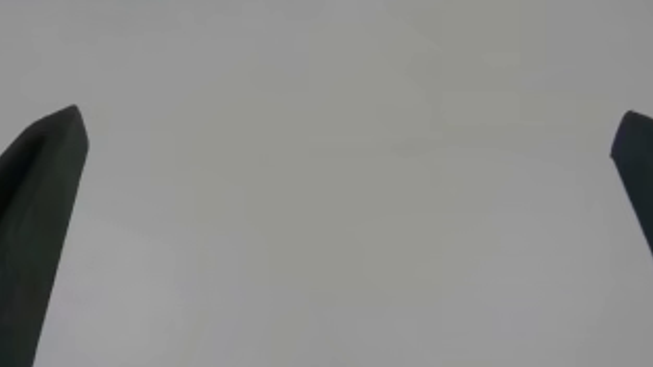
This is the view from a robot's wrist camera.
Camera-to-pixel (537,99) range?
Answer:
The camera is 14.3 inches from pixel (537,99).
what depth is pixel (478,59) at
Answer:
It's 15.2 inches away.
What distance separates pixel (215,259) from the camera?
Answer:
Approximately 11.0 inches.
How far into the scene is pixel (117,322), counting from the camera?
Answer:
Depth: 10.2 inches.
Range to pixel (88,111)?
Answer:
The depth is 13.5 inches.
